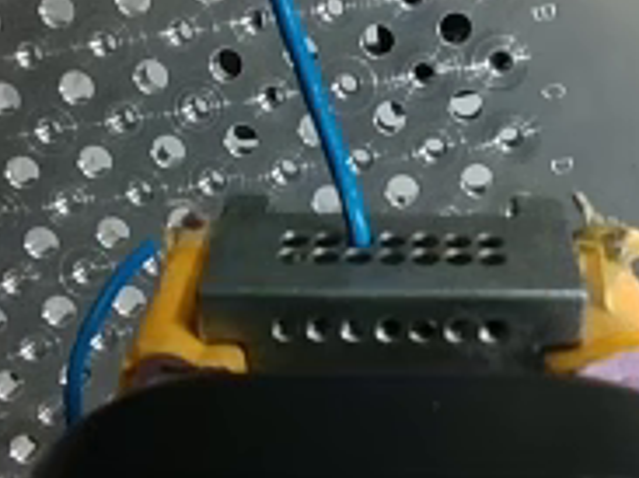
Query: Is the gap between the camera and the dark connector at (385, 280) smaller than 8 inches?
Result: yes
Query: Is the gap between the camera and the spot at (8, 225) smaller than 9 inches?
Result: no
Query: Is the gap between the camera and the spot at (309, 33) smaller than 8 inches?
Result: no
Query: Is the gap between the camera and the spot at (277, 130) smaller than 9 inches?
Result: no
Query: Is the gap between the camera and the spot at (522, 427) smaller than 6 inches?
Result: yes
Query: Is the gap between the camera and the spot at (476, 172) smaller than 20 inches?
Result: yes
